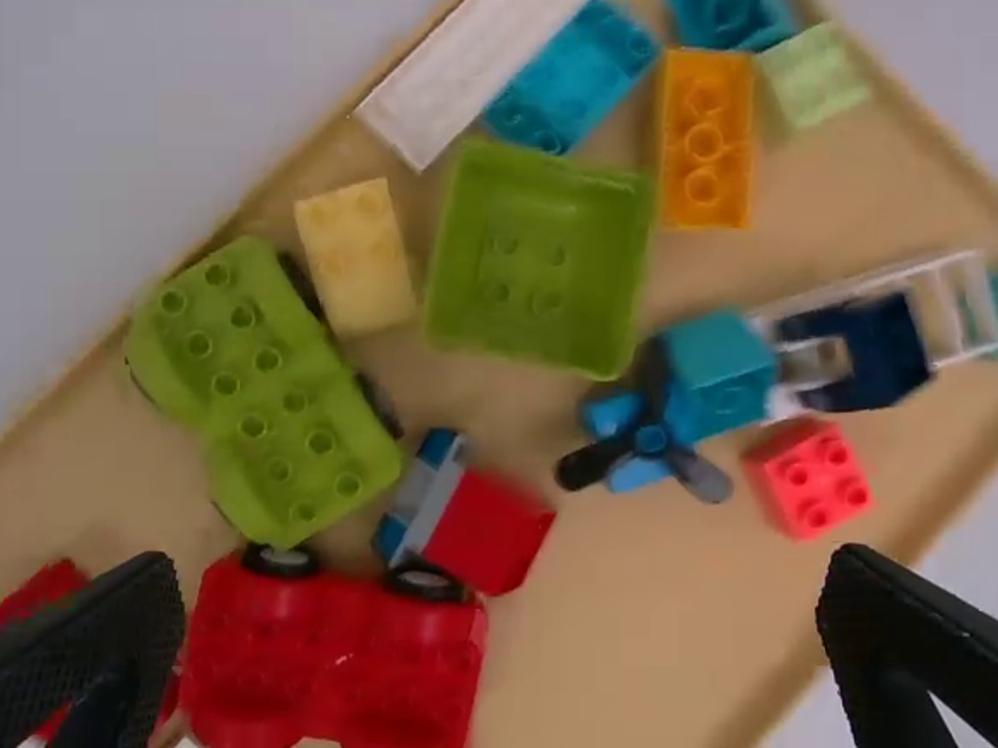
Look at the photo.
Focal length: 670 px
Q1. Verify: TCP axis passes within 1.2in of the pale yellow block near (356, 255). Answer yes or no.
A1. no

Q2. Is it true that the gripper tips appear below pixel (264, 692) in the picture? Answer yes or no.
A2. no

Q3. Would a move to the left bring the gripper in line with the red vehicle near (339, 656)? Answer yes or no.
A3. yes

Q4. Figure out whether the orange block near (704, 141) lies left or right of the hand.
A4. right

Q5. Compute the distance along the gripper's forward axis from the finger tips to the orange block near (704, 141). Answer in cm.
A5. approximately 17.5cm

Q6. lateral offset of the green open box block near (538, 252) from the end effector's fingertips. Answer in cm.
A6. right 1.2cm

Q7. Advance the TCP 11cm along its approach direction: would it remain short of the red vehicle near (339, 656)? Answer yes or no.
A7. no

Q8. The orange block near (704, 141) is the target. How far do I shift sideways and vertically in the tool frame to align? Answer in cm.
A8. right 7.2cm, then up 3.3cm

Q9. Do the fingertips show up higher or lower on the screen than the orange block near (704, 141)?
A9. lower

